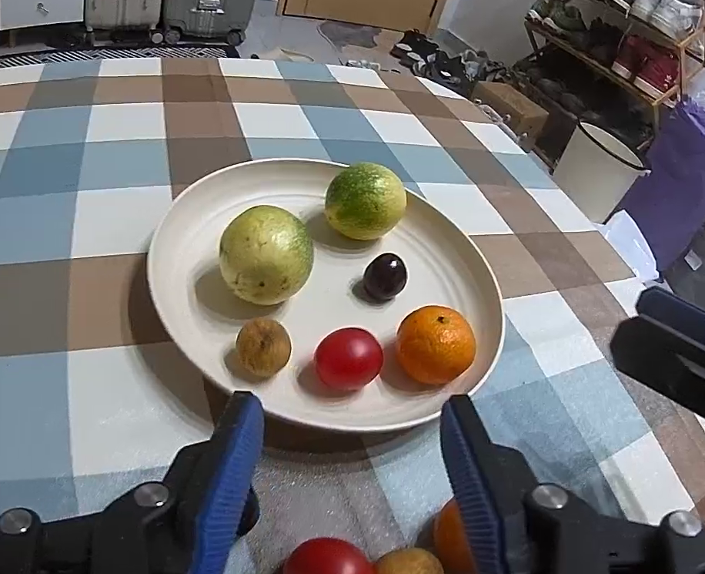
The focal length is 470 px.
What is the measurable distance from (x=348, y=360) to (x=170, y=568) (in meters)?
0.15

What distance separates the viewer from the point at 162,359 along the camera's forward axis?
0.21m

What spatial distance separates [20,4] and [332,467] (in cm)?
190.6

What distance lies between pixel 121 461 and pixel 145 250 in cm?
13.0

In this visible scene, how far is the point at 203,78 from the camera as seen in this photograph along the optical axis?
1.416 feet

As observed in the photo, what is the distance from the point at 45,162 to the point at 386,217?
251 millimetres

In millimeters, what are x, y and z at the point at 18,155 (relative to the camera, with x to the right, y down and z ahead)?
(-252, -99, 283)

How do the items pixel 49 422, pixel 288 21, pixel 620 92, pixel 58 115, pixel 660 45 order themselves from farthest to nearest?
pixel 288 21 → pixel 620 92 → pixel 660 45 → pixel 58 115 → pixel 49 422

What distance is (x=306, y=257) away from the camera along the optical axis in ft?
0.76

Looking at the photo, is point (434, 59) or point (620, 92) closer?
point (620, 92)

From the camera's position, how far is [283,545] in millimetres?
171

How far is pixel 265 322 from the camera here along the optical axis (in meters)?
0.21

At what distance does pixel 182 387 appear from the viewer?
207 millimetres

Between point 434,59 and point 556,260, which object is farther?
point 434,59

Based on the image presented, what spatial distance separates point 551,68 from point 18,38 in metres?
2.11

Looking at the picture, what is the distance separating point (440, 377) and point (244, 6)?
179.8 centimetres

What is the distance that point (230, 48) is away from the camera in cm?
162.3

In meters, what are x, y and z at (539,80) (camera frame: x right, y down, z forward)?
(0.704, -0.773, 1.563)

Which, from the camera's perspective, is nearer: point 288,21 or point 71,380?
point 71,380

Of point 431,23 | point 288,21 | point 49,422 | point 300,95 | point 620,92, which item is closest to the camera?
point 49,422

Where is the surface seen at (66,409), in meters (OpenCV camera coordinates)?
(-0.128, 0.055, 0.180)

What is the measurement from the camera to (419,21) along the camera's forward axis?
2.43 m

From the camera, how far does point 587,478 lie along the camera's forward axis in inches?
9.00
